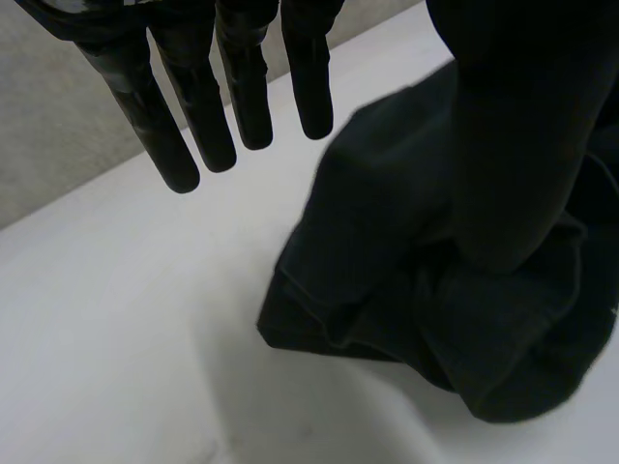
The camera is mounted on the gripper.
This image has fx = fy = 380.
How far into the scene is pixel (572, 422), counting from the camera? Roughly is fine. Roughly 0.16 meters from the viewpoint.
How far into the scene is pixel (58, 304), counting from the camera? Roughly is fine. Roughly 0.37 meters from the viewpoint.
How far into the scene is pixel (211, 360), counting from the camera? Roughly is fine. Roughly 0.25 meters from the viewpoint.
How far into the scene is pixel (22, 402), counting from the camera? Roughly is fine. Roughly 0.29 meters from the viewpoint.
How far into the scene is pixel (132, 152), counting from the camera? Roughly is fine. Roughly 0.64 meters from the viewpoint.
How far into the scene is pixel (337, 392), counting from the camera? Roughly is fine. Roughly 0.20 meters from the viewpoint.
